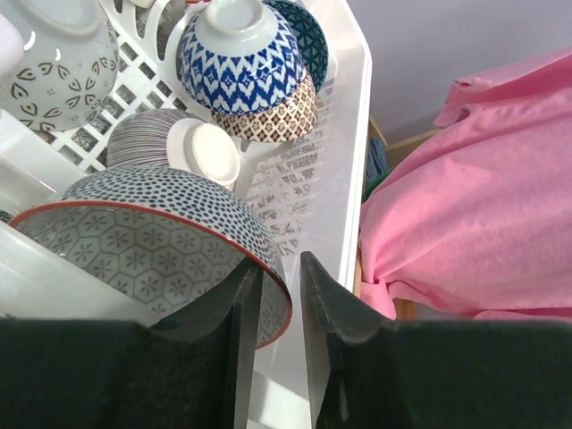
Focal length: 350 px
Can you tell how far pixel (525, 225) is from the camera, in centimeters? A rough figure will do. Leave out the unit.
43
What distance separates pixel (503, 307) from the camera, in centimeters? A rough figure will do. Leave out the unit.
50
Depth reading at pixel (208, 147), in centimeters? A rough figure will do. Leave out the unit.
26
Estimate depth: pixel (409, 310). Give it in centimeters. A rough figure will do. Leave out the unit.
61
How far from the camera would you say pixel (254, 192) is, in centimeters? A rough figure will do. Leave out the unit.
35
